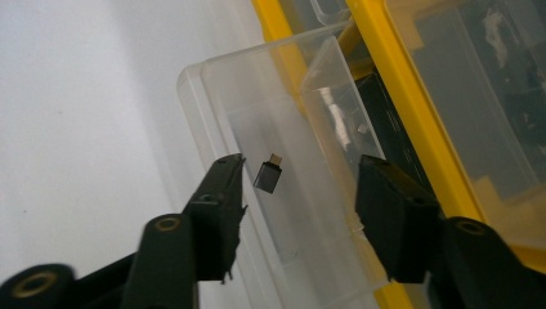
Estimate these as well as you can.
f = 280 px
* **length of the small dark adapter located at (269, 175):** 26 mm.
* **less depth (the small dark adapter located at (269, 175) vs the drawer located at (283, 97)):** The small dark adapter.
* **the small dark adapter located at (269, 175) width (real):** 14 mm.
